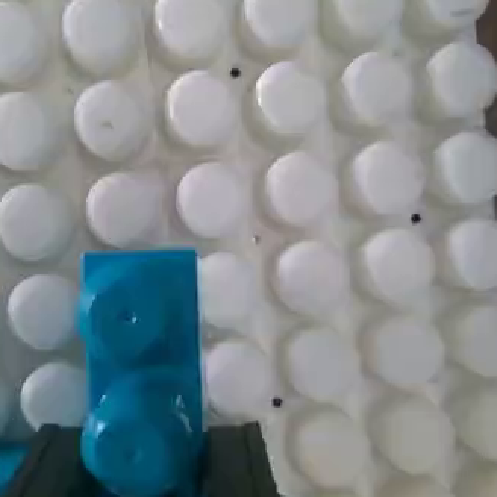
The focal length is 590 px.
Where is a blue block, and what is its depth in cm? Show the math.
Location: (138, 300)
Edges: (88, 376), (198, 374)
Span in the image = sqrt((198 - 88)^2 + (376 - 374)^2) = 110 px
True span ≈ 2.6 cm
Distance = focal length * true span / span in the image = 590 * 2.6 / 110 = 13.9 cm
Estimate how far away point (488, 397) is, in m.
0.212
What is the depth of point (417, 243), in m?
0.209
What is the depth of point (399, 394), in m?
0.216
